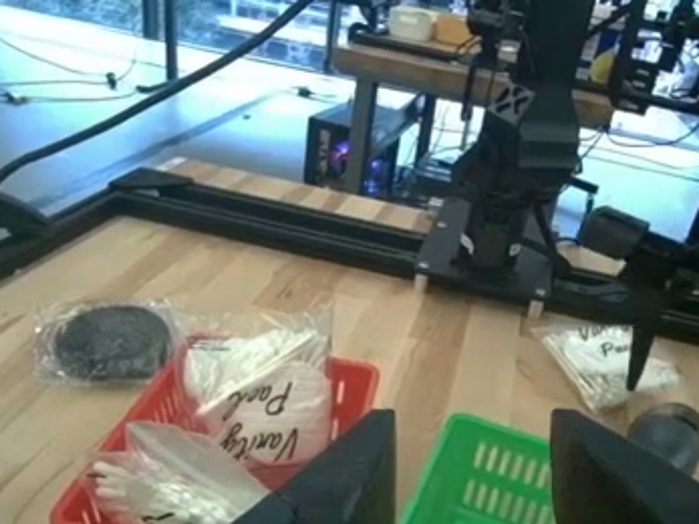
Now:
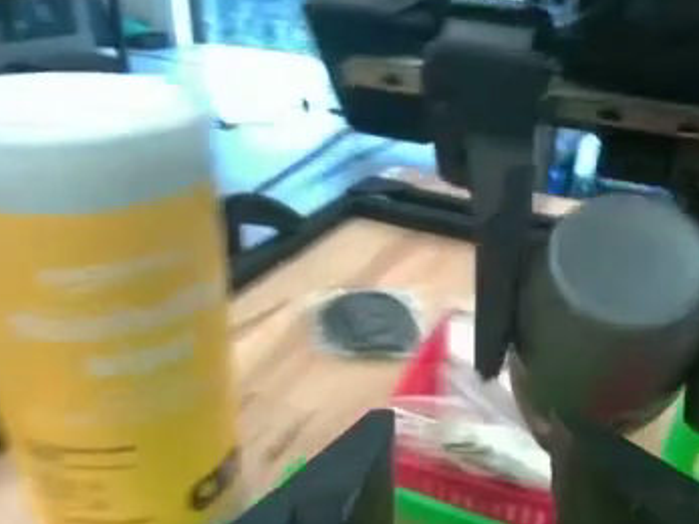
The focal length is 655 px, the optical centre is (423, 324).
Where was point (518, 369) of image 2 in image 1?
moved
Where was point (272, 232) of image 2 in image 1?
[5, 235]
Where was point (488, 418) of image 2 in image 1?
[192, 481]
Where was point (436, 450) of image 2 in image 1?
[138, 519]
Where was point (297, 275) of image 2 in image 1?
[33, 287]
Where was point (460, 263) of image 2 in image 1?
[236, 269]
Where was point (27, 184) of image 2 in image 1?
out of view
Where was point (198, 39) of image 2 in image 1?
out of view
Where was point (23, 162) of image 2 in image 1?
out of view
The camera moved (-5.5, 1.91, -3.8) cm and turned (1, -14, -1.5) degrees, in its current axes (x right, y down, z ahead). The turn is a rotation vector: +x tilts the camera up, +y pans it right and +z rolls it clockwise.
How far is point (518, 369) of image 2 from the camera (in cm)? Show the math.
Match in image 1: it moved, so can't triangulate
Depth by eye ~ 15.0 cm
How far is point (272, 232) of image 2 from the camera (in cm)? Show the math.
Match in image 1: (5, 235)
Lens distortion: small
With the camera's turn undone = (5, 235) rotated by (-1, 14, 1.5) degrees = (206, 248)
Shift in x = 206 - 272 = -66 px
Pixels from centre = 206 - 423 = -217 px
Depth = (focal length * move right - pixels from centre * move ahead) / shift = (655 * (-5.5) - (-217) * (-3.8)) / (-66) = (-3602.5 - 824.6) / (-66) = -4427.1 / (-66) = 67.1 cm
